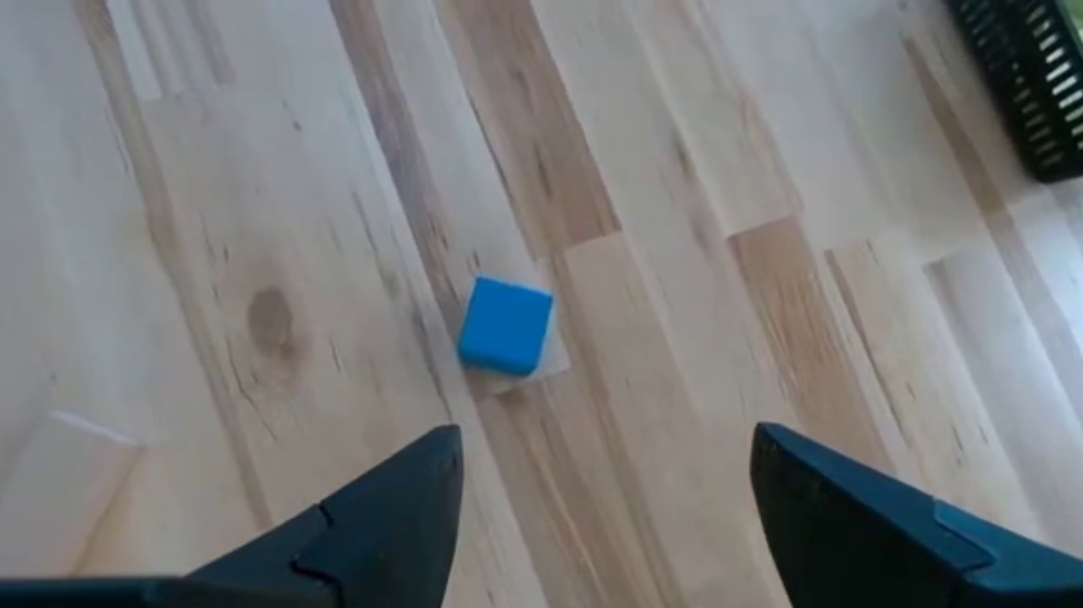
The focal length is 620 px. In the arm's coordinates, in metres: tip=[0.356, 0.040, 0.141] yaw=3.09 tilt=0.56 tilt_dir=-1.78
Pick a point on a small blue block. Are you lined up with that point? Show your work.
Small blue block: at (502, 334)
Going straight down, the gripper lands at: (546, 459)
Gap right in the picture: about -0.019 m
Gap up in the picture: about 0.046 m
Picture right, in the arm's axes = (cos(yaw), sin(yaw)) = (cos(3.09), sin(3.09)) = (-0.999, 0.052)
Picture up, in the arm's axes = (-sin(yaw), cos(yaw)) = (-0.052, -0.999)
Move = gap right * picture right + gap up * picture up = -0.019 * (-0.999, 0.052) + 0.046 * (-0.052, -0.999) = (0.017, -0.047) m
Target = tip + move = (0.356, 0.040) + (0.017, -0.047) = (0.373, -0.007) m
Length of the move = sqrt(0.017^2 + (-0.047)^2) = 0.050 m
Lined up (within 0.02 m)? 0.050 >= 0.02, so no
